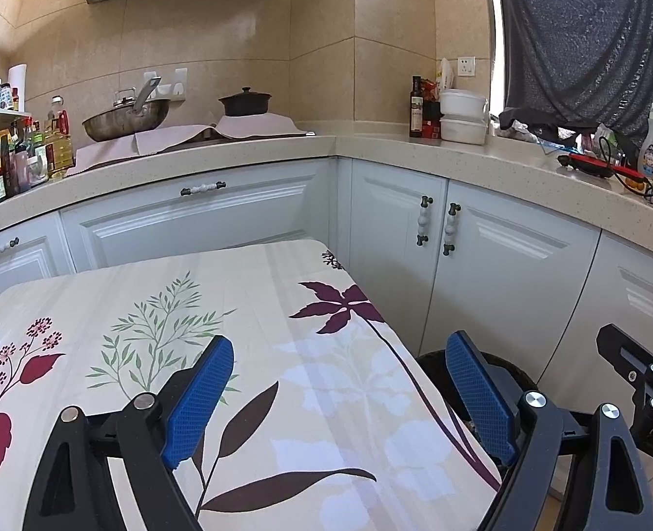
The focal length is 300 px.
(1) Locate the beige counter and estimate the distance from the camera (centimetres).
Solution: 481,161, 48 cm
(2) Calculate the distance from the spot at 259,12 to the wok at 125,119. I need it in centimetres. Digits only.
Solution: 86
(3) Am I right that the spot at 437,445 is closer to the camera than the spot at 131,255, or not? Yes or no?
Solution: Yes
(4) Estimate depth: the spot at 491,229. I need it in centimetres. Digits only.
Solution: 53
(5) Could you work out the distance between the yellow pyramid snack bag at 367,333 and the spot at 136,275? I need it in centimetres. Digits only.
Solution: Not in view
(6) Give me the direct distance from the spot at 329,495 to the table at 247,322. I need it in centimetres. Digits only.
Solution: 23
